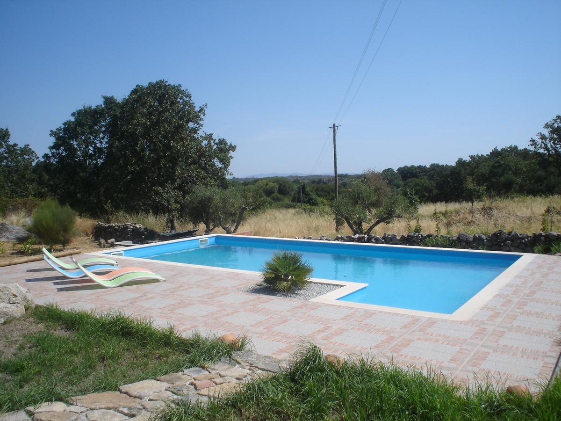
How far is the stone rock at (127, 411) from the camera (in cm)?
306.4
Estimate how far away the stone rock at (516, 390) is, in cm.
322.1
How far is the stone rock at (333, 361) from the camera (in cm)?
381.6
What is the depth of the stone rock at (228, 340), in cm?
443.4
